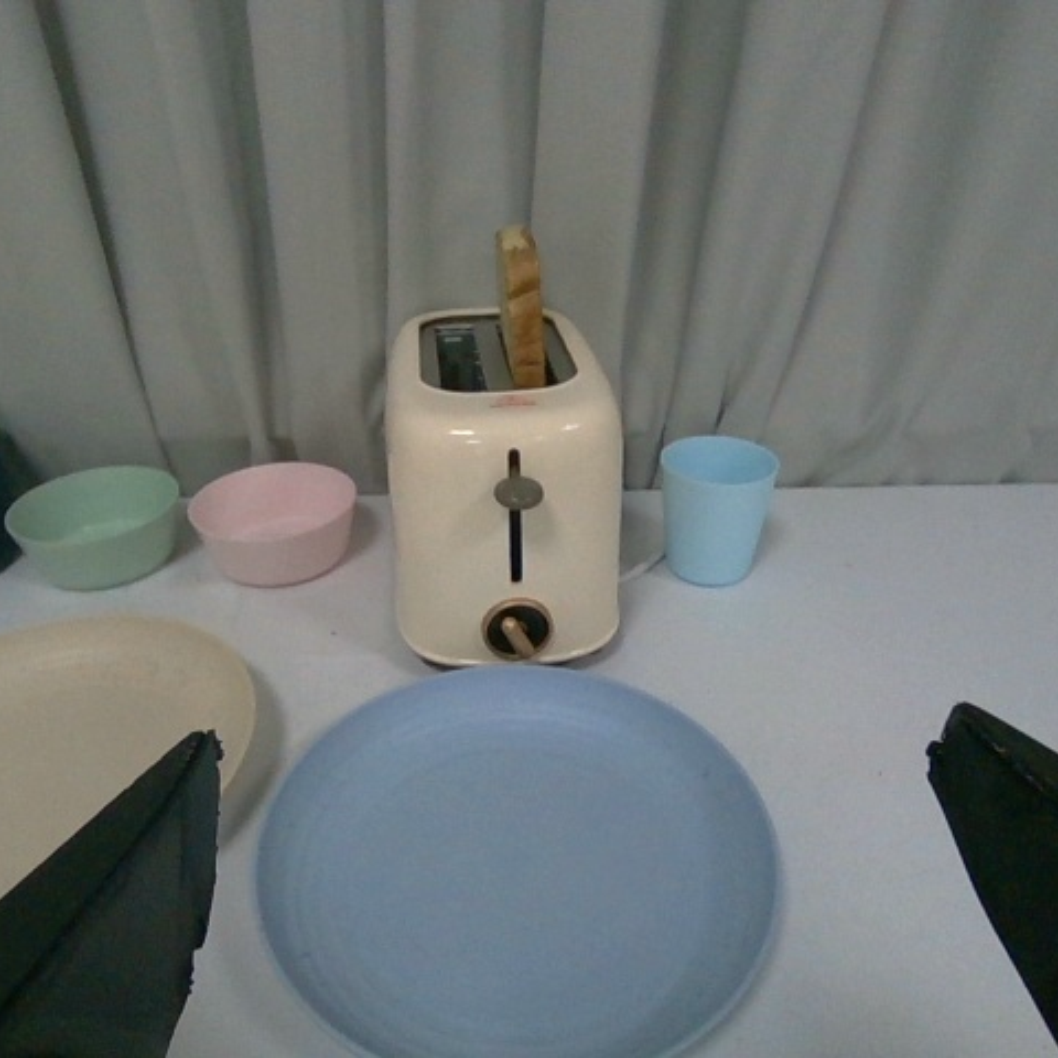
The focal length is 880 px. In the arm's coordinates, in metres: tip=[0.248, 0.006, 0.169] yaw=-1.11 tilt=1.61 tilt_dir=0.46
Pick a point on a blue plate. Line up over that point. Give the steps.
Blue plate: pixel (519, 862)
Where the gripper would land: below the picture
Offset right in the picture ≈ 0.005 m
Offset up in the picture ≈ 0.206 m
Picture right, in the arm's axes = (cos(yaw), sin(yaw)) = (cos(-1.11), sin(-1.11)) = (0.445, -0.896)
Picture up, in the arm's axes = (-sin(yaw), cos(yaw)) = (0.896, 0.445)
Move = offset right · picture right + offset up · picture up = 0.005 · (0.445, -0.896) + 0.206 · (0.896, 0.445) = (0.187, 0.087) m
Target = tip + move = (0.248, 0.006) + (0.187, 0.087) = (0.435, 0.093) m
Length of the move = √(0.187² + 0.087²) = 0.206 m
Lined up before the move (within 0.02 m)? 0.206 ≥ 0.02, so no
